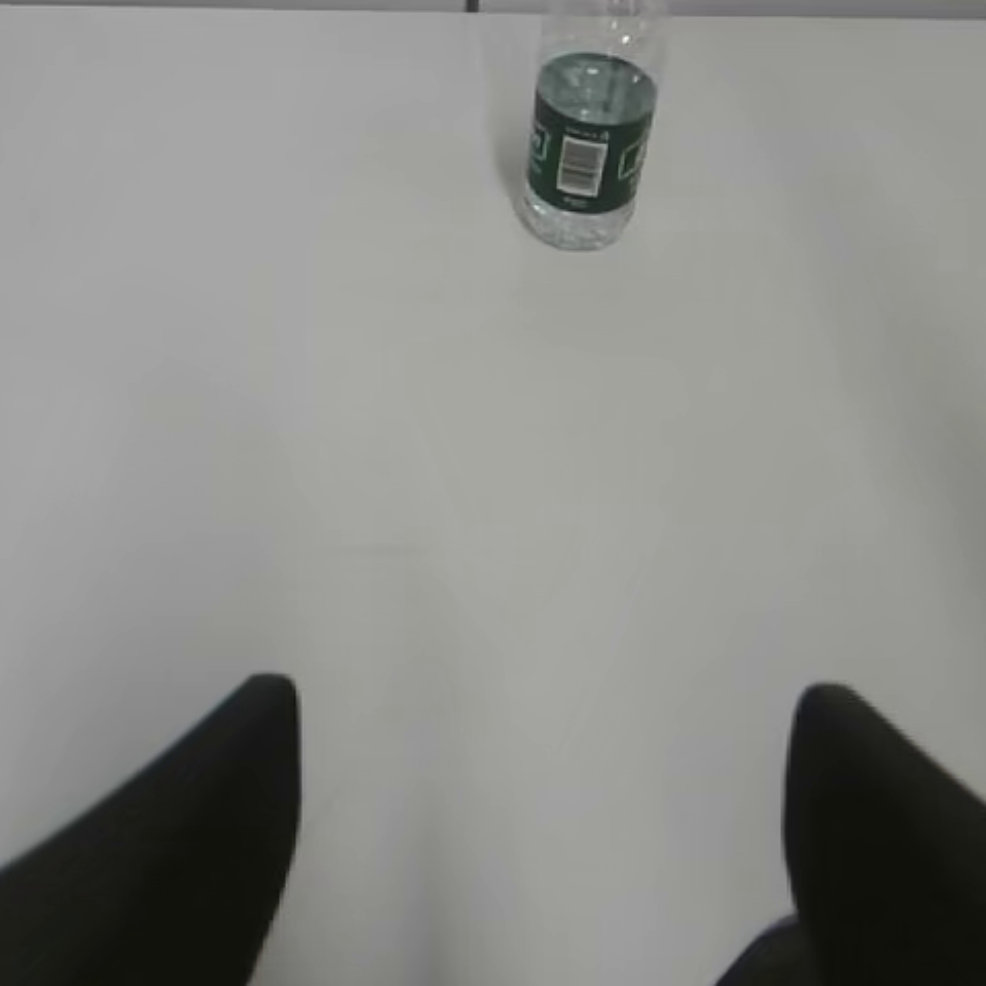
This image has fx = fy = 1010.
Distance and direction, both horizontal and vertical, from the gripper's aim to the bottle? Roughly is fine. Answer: right: 2 cm, up: 8 cm
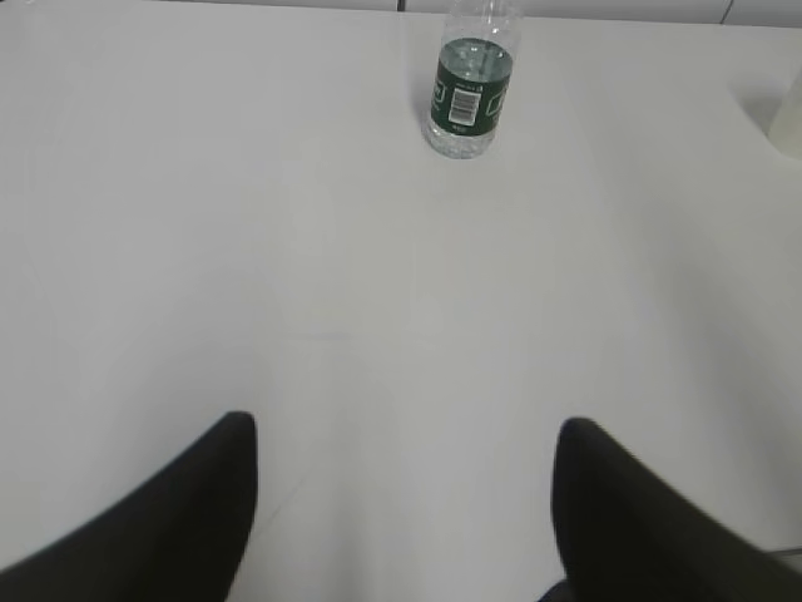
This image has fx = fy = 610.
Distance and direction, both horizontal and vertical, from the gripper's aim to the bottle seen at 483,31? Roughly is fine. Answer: right: 5 cm, up: 8 cm
